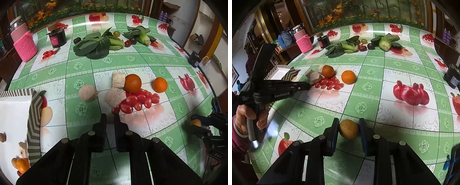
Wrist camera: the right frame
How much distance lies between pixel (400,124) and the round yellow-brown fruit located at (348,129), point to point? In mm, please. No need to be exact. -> 88 millimeters
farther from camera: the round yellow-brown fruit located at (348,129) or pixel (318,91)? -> Pixel (318,91)
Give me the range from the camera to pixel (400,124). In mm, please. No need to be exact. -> 120 millimeters
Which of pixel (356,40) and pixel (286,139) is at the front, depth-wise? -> Pixel (286,139)
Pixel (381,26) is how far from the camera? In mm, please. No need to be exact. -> 310 millimeters
